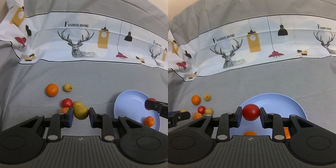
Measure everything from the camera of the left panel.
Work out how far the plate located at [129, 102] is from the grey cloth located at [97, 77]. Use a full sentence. The actual distance between the plate located at [129, 102] and the grey cloth located at [97, 77] is close to 15.3 centimeters.
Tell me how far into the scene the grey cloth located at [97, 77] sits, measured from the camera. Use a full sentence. Along the camera's viewing axis, the grey cloth located at [97, 77] is 36.9 centimeters out.
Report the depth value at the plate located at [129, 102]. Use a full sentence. The picture puts the plate located at [129, 102] at a depth of 31.0 centimeters.
